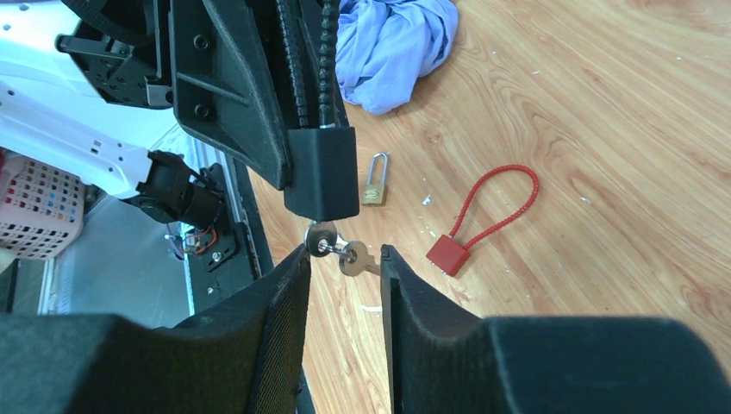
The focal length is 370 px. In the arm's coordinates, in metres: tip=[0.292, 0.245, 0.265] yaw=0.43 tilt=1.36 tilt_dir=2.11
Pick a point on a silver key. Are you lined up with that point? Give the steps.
Silver key: at (356, 260)
Going straight down, the gripper lands at: (347, 253)
Error right in the picture ≈ 0.006 m
Error up in the picture ≈ -0.005 m
Picture right, in the arm's axes = (cos(yaw), sin(yaw)) = (cos(0.43), sin(0.43)) = (0.909, 0.417)
Picture up, in the arm's axes = (-sin(yaw), cos(yaw)) = (-0.417, 0.909)
Move = error right · picture right + error up · picture up = 0.006 · (0.909, 0.417) + (-0.005) · (-0.417, 0.909) = (0.008, -0.002) m
Goal = tip + move = (0.292, 0.245) + (0.008, -0.002) = (0.300, 0.243) m
Length of the move = √(0.008² + (-0.002)²) = 0.008 m
Lined up (within 0.02 m)? 0.008 < 0.02, so yes
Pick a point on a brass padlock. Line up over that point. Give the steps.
Brass padlock: at (374, 191)
Going straight down, the gripper lands at: (347, 253)
Error right in the picture ≈ -0.105 m, after correcting for the viewing angle (in raw pixels, the point is right of the landing spot)
Error up in the picture ≈ 0.170 m
Picture right, in the arm's axes = (cos(yaw), sin(yaw)) = (cos(0.43), sin(0.43)) = (0.909, 0.417)
Picture up, in the arm's axes = (-sin(yaw), cos(yaw)) = (-0.417, 0.909)
Move = error right · picture right + error up · picture up = -0.105 · (0.909, 0.417) + 0.170 · (-0.417, 0.909) = (-0.166, 0.111) m
Goal = tip + move = (0.292, 0.245) + (-0.166, 0.111) = (0.126, 0.356) m
Length of the move = √((-0.166)² + 0.111²) = 0.200 m
Lined up to begin with (within 0.02 m)? 0.200 ≥ 0.02, so no
